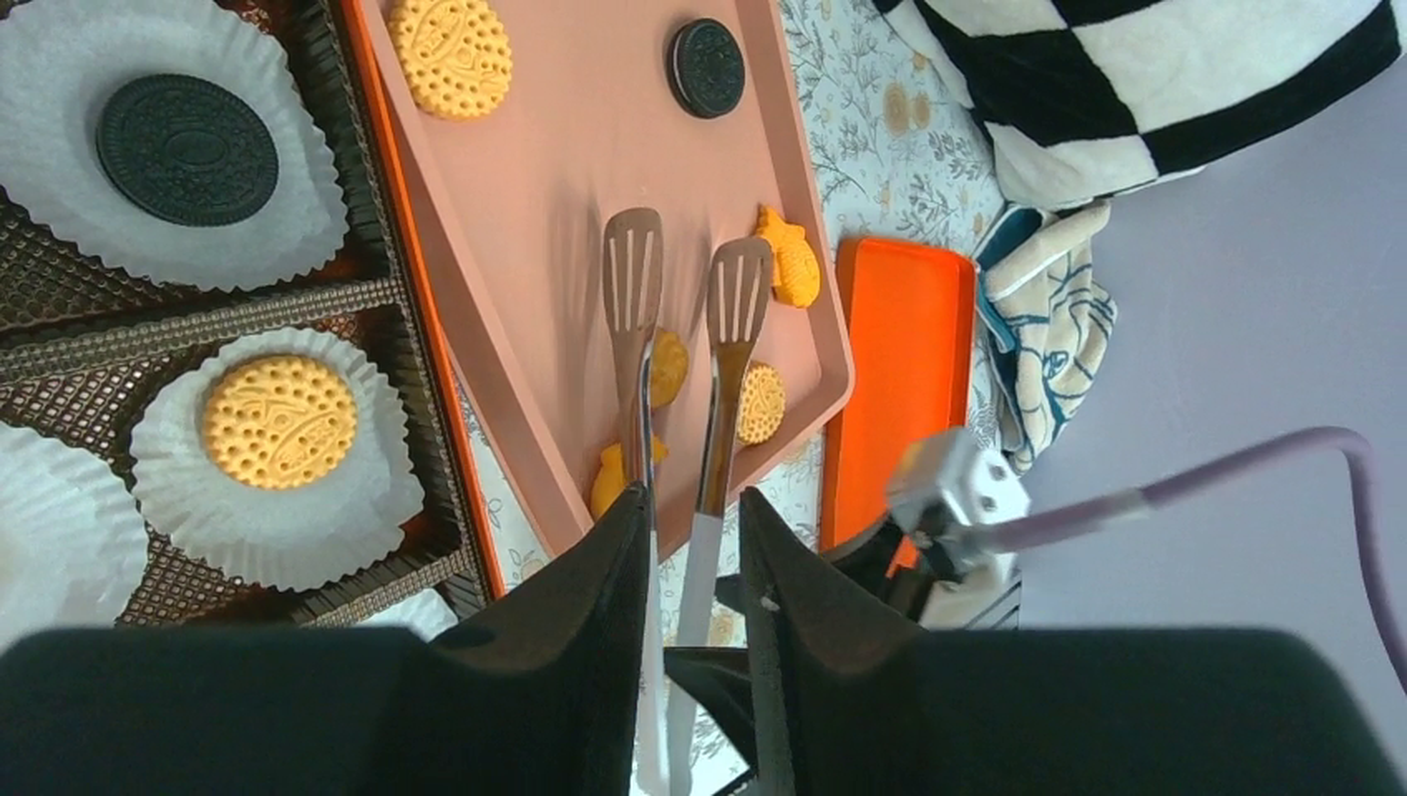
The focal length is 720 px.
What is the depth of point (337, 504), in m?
0.270
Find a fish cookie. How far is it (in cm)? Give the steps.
Pixel: (281, 407)
Endpoints: (279, 357), (279, 488)
Size in pixels = 488 - 357 = 131 px
True size ≈ 4.6 cm
Depth = focal length * true size / size in pixels = 720 * 4.6 / 131 = 25.3 cm
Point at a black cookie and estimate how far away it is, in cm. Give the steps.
Pixel: (188, 156)
Endpoints: (155, 216), (219, 87)
Size in pixels = sqrt((219 - 155)^2 + (216 - 87)^2) = 144 px
True size ≈ 4.6 cm
Depth = focal length * true size / size in pixels = 720 * 4.6 / 144 = 23.0 cm
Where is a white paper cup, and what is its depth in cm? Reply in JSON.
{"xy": [281, 538], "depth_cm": 25.6}
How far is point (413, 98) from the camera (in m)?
0.261
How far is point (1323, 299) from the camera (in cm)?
62.8
